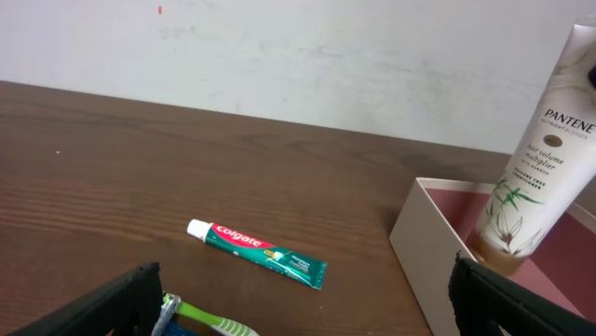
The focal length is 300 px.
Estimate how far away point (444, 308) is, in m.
0.25
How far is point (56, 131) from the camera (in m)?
0.44
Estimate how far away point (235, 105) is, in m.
0.59
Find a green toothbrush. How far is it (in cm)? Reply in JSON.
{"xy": [193, 313], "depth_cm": 24.2}
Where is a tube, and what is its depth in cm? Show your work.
Pixel: (303, 269)
Edge pixels: (187, 228), (323, 276)
Apparent size = √((323 - 187)² + (276 - 228)²) = 144 px
Actual size ≈ 14.6 cm
Depth = focal length × actual size / apparent size = 300 × 14.6 / 144 = 30.4 cm
